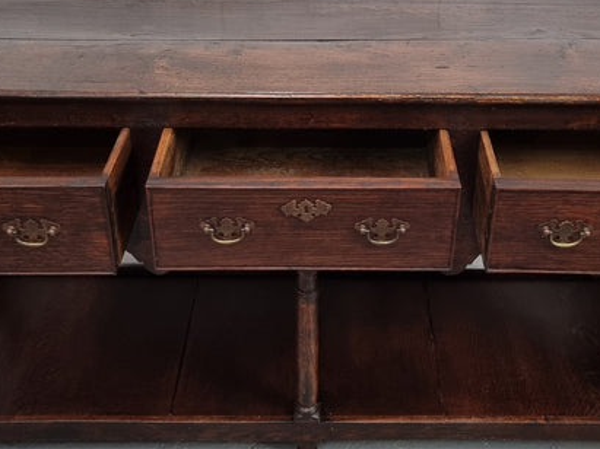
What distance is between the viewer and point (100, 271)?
1.30m

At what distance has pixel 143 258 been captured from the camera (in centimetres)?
144

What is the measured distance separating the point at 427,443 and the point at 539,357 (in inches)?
11.6

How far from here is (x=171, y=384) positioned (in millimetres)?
1673

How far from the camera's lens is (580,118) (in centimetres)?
130

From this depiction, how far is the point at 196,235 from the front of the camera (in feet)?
4.14

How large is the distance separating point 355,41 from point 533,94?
0.33 m

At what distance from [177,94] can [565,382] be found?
3.15 ft

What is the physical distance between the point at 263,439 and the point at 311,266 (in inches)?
18.0

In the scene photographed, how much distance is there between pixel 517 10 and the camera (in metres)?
1.59

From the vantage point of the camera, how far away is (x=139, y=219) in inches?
57.4

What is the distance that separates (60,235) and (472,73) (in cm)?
69

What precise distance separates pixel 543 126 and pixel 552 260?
212 mm

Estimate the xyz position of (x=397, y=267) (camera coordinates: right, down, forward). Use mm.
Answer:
(151, 66, 1301)

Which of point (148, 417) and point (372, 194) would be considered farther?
point (148, 417)

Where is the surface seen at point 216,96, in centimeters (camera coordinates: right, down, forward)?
(-13, -19, 127)

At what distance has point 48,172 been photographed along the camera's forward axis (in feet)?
4.86

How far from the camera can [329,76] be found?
1.32m

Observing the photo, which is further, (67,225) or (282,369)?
(282,369)

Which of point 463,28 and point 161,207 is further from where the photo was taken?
point 463,28

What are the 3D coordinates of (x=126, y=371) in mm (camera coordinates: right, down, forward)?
(-347, 293, 1707)
